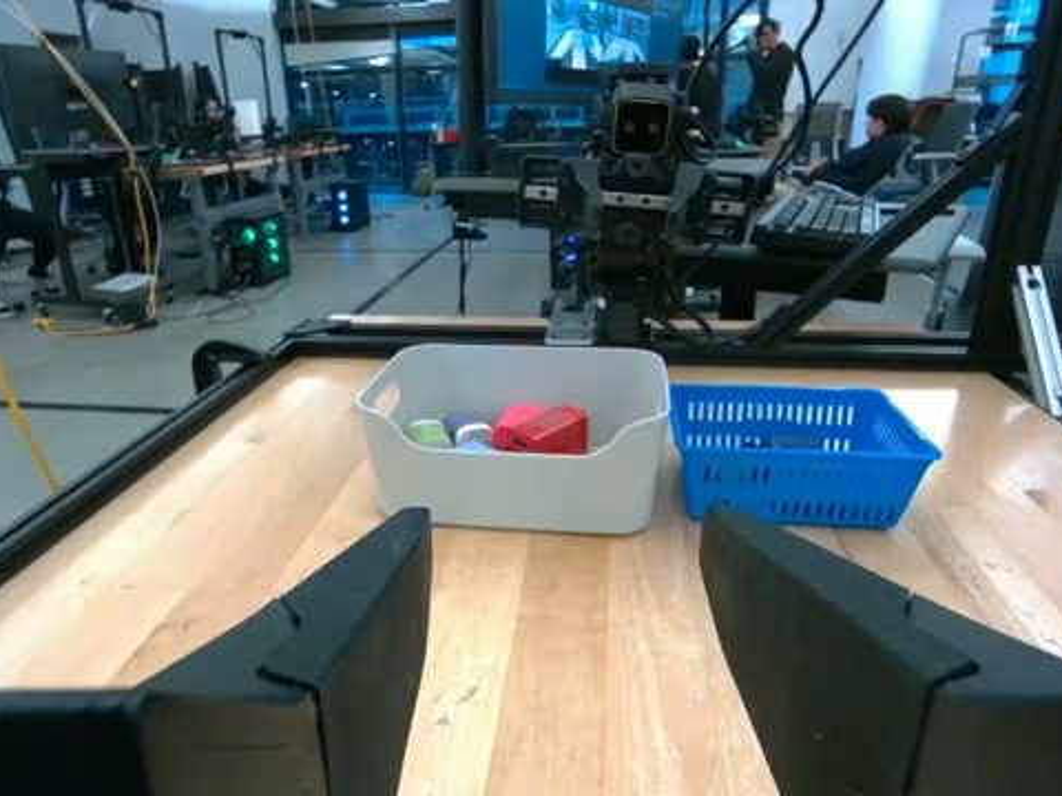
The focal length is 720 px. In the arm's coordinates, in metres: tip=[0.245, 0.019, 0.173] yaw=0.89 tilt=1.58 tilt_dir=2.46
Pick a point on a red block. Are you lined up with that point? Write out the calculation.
Red block: at (552, 432)
Going straight down, the gripper lands: below the picture
Offset right in the picture: about 0.022 m
Offset up in the picture: about 0.355 m
Picture right, in the arm's axes = (cos(yaw), sin(yaw)) = (cos(0.89), sin(0.89)) = (0.629, 0.777)
Picture up, in the arm's axes = (-sin(yaw), cos(yaw)) = (-0.777, 0.629)
Move = offset right * picture right + offset up * picture up = 0.022 * (0.629, 0.777) + 0.355 * (-0.777, 0.629) = (-0.262, 0.240) m
New position = tip + move = (0.245, 0.019) + (-0.262, 0.240) = (-0.017, 0.259) m
Length of the move = sqrt((-0.262)^2 + 0.240^2) = 0.355 m
Lined up (within 0.02 m)? 0.355 >= 0.02, so no
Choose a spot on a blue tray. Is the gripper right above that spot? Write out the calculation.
Blue tray: at (813, 456)
Going straight down, the gripper lands: below the picture
Offset right in the picture: about 0.170 m
Offset up in the picture: about 0.289 m
Picture right, in the arm's axes = (cos(yaw), sin(yaw)) = (cos(0.89), sin(0.89)) = (0.629, 0.777)
Picture up, in the arm's axes = (-sin(yaw), cos(yaw)) = (-0.777, 0.629)
Move = offset right * picture right + offset up * picture up = 0.170 * (0.629, 0.777) + 0.289 * (-0.777, 0.629) = (-0.118, 0.314) m
New position = tip + move = (0.245, 0.019) + (-0.118, 0.314) = (0.127, 0.333) m
Length of the move = sqrt((-0.118)^2 + 0.314^2) = 0.335 m
Lined up (within 0.02 m)? 0.335 >= 0.02, so no
